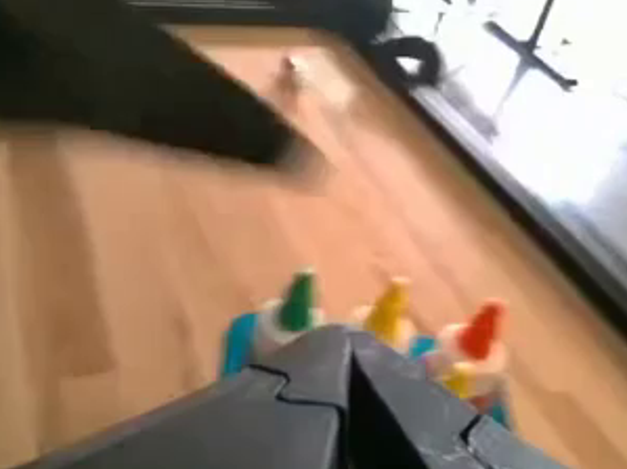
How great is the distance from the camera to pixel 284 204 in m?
0.509

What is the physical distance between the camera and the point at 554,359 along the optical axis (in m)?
0.437

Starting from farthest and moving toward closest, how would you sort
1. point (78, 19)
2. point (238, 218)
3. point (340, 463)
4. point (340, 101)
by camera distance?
1. point (340, 101)
2. point (238, 218)
3. point (78, 19)
4. point (340, 463)

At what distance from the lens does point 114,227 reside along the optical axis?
0.447 metres

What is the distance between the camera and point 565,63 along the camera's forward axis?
11.199 feet

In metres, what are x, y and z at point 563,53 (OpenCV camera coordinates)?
(1.267, -0.924, 3.516)

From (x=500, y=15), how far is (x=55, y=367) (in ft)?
12.129

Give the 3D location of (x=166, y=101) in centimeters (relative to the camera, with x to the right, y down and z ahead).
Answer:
(-2.9, -2.6, 13.1)

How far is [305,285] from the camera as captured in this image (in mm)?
260

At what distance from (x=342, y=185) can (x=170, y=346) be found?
0.222 m

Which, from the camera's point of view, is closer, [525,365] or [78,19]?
[78,19]

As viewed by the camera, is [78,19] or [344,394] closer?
[344,394]

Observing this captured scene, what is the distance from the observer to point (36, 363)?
35.0 cm

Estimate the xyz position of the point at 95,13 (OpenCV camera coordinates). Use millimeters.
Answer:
(-41, -42, 127)

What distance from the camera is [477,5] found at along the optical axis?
367.6 centimetres

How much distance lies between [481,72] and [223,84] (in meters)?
3.188

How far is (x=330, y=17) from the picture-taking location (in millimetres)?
163

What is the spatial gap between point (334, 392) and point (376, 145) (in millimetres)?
538

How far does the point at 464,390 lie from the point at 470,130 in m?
0.397

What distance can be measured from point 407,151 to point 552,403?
0.273 metres

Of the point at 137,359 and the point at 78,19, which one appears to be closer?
the point at 78,19

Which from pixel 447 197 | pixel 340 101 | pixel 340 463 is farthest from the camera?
pixel 340 101

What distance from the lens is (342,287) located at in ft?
1.469
